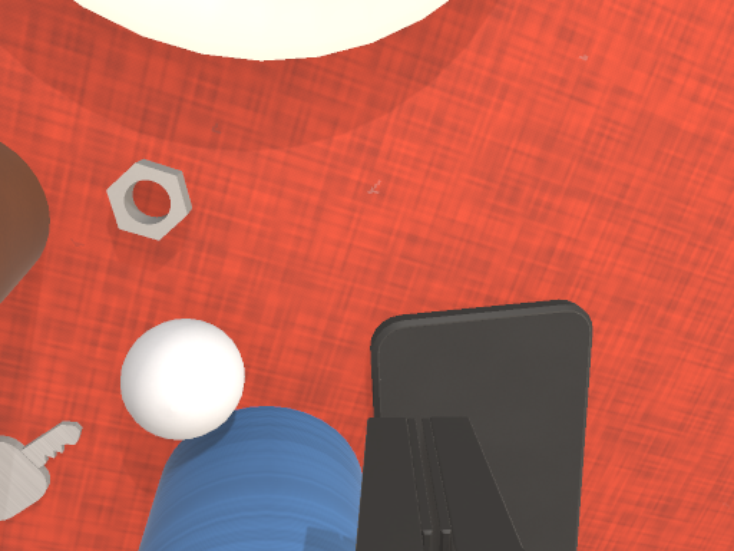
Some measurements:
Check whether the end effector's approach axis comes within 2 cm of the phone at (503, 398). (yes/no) no
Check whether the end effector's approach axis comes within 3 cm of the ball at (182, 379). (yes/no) no
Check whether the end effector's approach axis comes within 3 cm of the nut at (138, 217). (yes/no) no
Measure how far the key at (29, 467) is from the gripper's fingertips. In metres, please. About 0.15 m straight-line.
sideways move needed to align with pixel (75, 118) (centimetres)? For pixel (75, 118): 9 cm left.
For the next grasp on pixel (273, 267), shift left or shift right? From what I can see, left.
